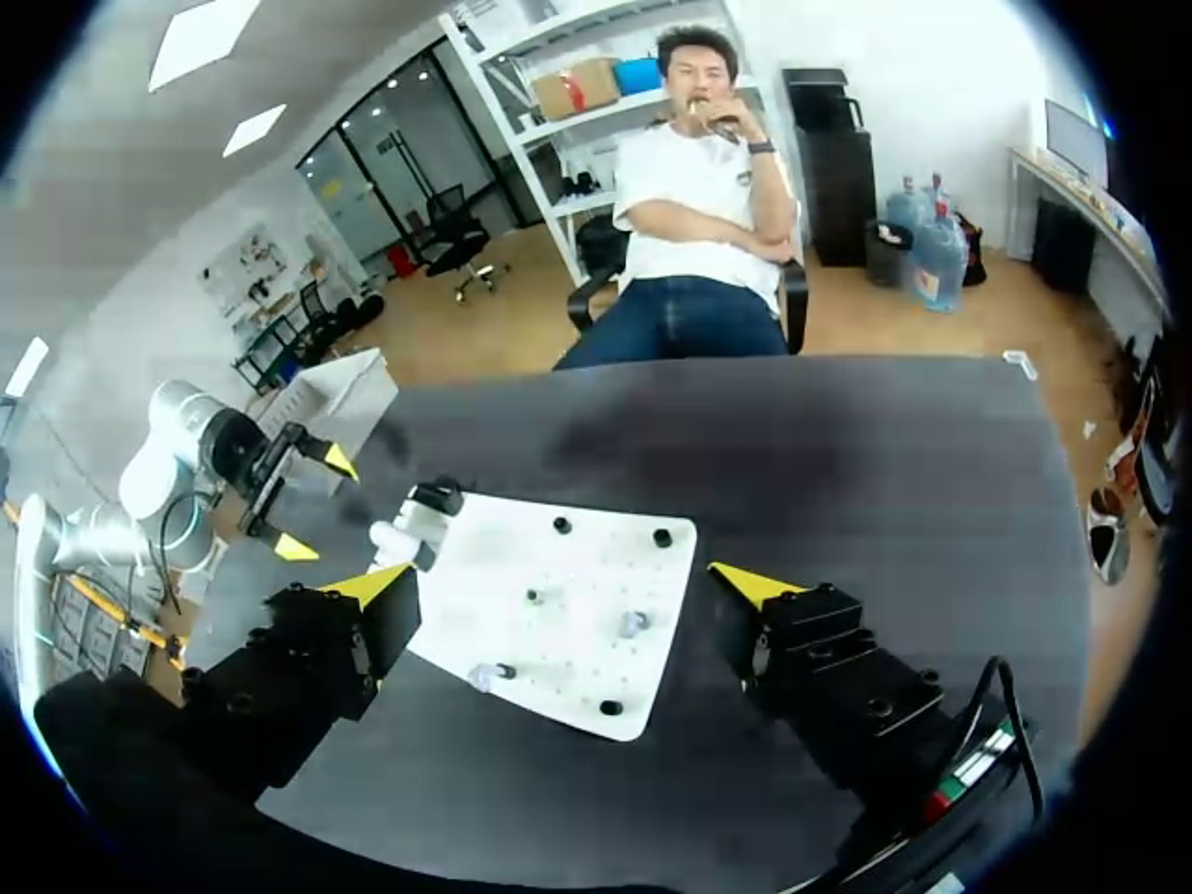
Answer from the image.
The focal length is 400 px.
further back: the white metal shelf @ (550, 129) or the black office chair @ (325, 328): black office chair
